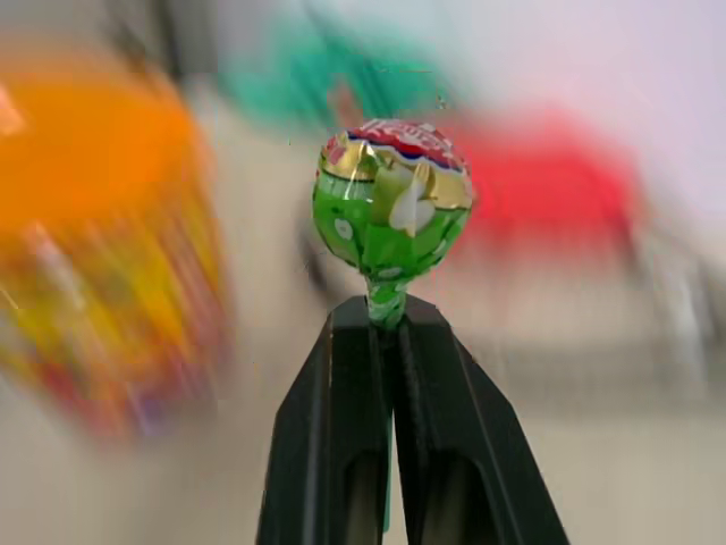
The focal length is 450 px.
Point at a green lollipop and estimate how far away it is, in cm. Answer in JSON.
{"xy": [391, 195], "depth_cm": 6.8}
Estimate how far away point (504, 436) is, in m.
0.062
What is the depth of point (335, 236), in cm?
7.3
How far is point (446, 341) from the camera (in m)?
0.076
